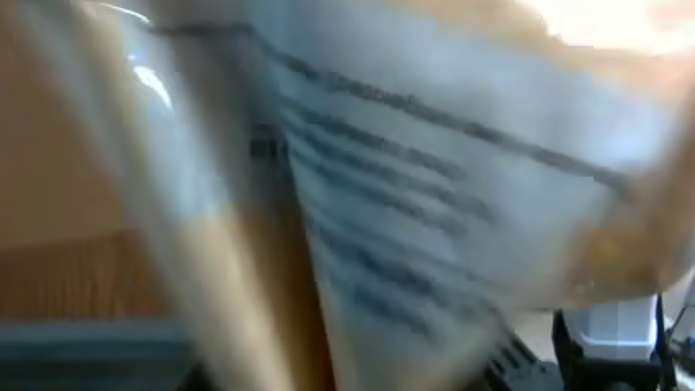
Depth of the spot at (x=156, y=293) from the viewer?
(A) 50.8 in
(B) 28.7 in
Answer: B
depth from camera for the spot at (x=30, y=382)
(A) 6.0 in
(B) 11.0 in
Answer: B
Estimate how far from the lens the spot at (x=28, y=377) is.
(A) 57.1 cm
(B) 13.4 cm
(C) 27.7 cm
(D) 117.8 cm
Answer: C
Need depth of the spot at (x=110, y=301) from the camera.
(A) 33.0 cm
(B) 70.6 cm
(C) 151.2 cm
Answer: B
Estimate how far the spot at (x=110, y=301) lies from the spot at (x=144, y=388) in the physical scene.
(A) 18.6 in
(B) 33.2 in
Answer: A
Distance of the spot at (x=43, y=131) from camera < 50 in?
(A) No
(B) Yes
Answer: B
